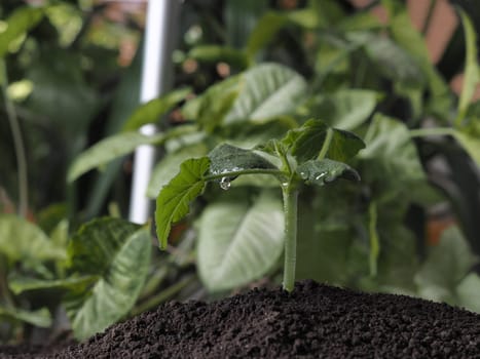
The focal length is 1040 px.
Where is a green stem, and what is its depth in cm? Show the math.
Location: (290, 235)
Endpoints: (289, 291), (291, 186)
Apparent span = sqrt((291 - 289)**2 + (291 - 186)**2) = 105 px
Real span ~ 6.1 cm
Distance = focal length * real span / apparent span = 1040 * 6.1 / 105 = 60.4 cm
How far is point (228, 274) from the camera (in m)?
0.79
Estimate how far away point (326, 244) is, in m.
0.89
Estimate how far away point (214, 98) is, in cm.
88.0
